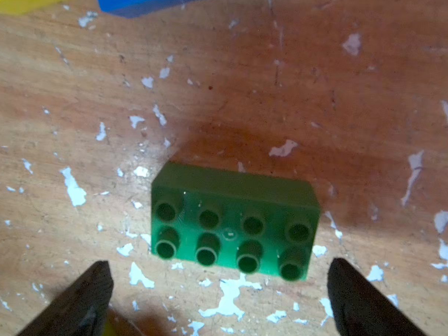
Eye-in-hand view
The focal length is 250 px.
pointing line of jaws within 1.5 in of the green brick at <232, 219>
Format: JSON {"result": true}
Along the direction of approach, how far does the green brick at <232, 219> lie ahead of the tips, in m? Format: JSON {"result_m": 0.007}
